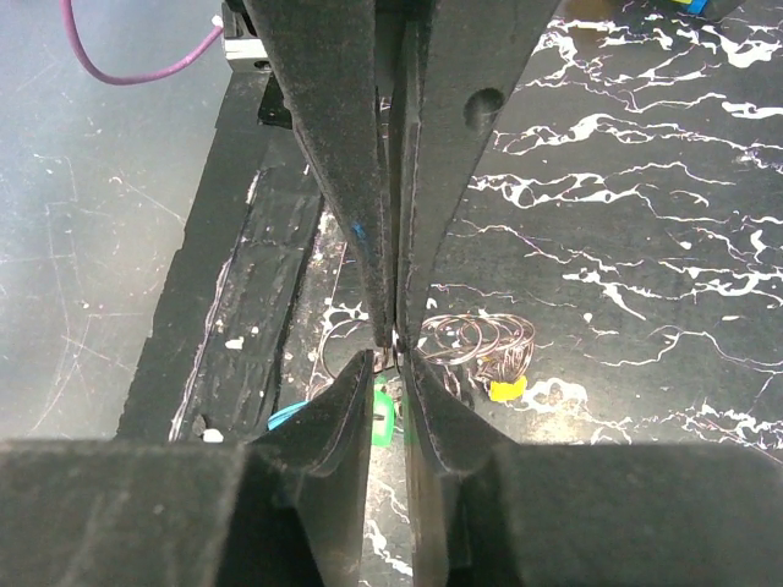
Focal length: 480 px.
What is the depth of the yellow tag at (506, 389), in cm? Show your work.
True size ≈ 2.6 cm
Opposite edges: (489, 393), (525, 386)
Size in the image = sqrt((525 - 489)^2 + (393 - 386)^2) = 37 px
Distance = focal length * true size / size in the image = 480 * 2.6 / 37 = 33.7 cm
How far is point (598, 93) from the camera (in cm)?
39.5
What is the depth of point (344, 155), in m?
0.100
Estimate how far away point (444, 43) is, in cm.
8.1
